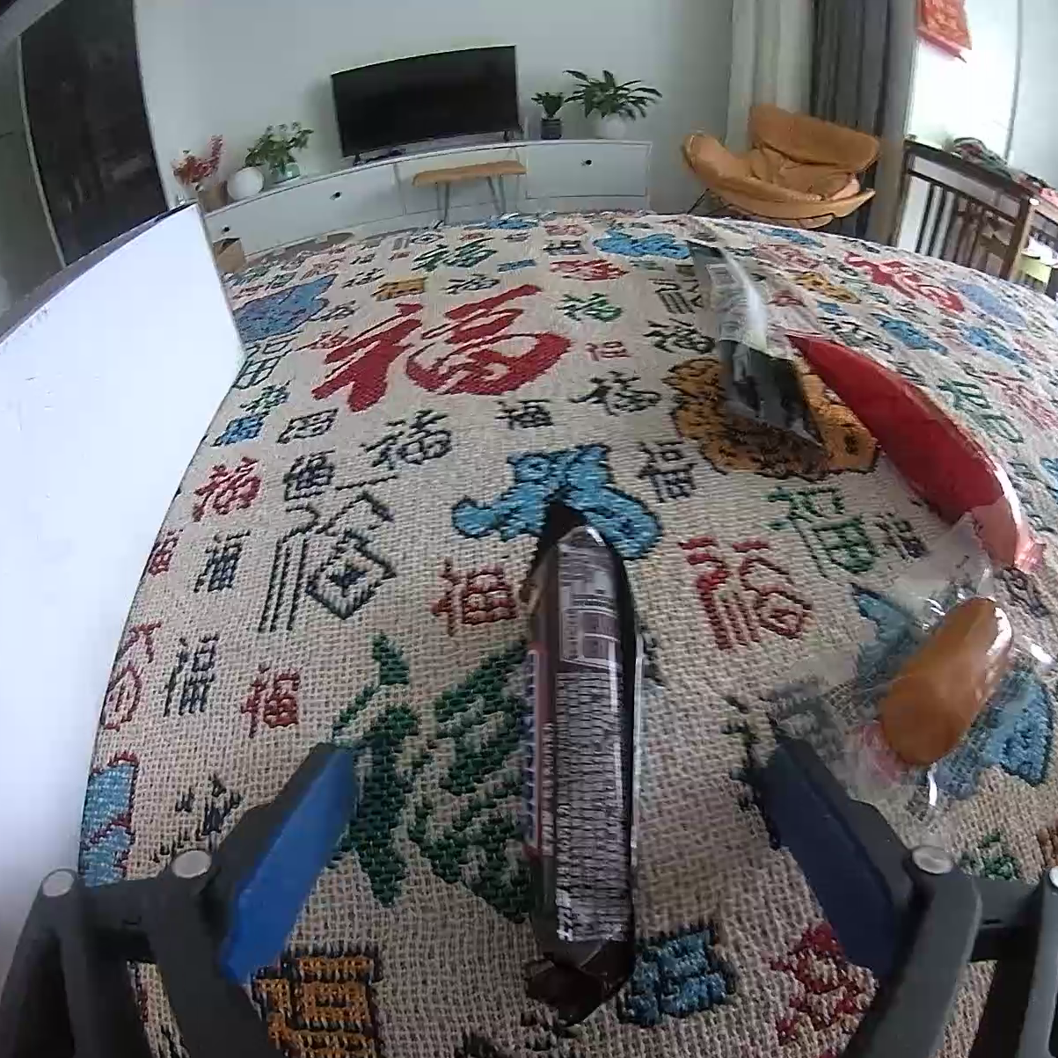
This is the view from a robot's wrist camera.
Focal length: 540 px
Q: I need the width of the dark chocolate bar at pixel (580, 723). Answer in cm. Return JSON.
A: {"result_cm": 1.9}
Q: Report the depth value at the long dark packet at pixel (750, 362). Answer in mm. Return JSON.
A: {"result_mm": 187}
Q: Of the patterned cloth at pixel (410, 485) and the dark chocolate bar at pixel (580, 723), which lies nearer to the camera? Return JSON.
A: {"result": "dark chocolate bar"}
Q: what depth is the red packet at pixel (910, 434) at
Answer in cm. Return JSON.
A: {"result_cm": 15.6}
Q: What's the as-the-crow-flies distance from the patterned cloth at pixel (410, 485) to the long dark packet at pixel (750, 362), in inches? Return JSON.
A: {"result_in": 5.3}
